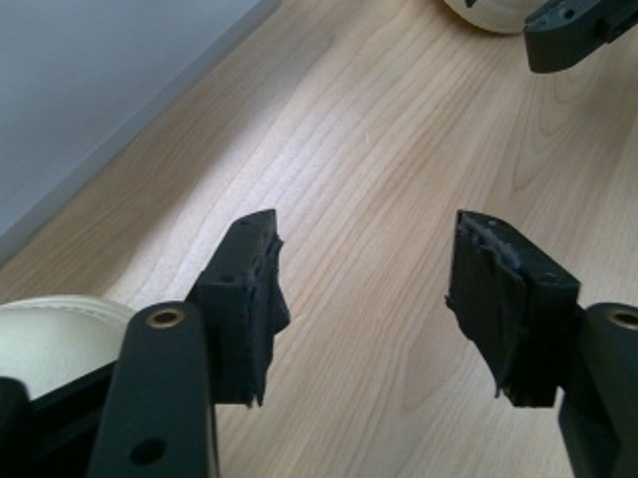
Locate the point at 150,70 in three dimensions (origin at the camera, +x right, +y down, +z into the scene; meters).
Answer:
(-0.078, -0.078, 0.201)

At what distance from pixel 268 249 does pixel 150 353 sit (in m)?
0.036

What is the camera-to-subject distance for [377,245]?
20.1 cm

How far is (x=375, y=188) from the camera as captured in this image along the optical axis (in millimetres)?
212

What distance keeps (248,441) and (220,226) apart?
0.088 m

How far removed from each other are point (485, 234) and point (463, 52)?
205 mm

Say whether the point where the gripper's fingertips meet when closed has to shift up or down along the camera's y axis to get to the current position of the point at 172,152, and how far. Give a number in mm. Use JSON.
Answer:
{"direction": "up", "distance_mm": 42}

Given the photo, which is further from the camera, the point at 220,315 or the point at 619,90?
the point at 619,90

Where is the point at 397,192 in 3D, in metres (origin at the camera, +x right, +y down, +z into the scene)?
(0.039, -0.023, 0.213)

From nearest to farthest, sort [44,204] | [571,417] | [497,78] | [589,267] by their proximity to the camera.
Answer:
[571,417]
[44,204]
[589,267]
[497,78]

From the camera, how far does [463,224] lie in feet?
0.333

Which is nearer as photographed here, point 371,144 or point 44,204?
point 44,204

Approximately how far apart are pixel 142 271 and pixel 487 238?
0.454ft

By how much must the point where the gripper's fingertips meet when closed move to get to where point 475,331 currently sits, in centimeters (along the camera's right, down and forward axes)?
(2.3, 1.8, -1.9)

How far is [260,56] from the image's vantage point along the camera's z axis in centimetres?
22.8

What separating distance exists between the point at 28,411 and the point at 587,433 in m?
0.081

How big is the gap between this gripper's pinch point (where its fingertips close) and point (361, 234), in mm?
91

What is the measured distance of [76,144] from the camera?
18.2cm

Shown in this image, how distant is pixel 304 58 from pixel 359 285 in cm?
12.7

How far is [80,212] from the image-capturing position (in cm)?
18.1

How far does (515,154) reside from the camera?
9.30 inches

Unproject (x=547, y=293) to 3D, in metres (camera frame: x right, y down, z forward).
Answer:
(0.038, 0.009, 0.072)

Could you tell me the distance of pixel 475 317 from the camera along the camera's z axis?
0.093m

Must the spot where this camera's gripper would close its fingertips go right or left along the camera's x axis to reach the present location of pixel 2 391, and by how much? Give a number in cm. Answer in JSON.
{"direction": "left", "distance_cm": 5.3}

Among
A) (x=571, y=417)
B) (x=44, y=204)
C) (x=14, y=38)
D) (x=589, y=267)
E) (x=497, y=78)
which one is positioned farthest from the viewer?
(x=497, y=78)

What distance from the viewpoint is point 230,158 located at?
0.666ft

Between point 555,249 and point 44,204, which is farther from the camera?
point 555,249
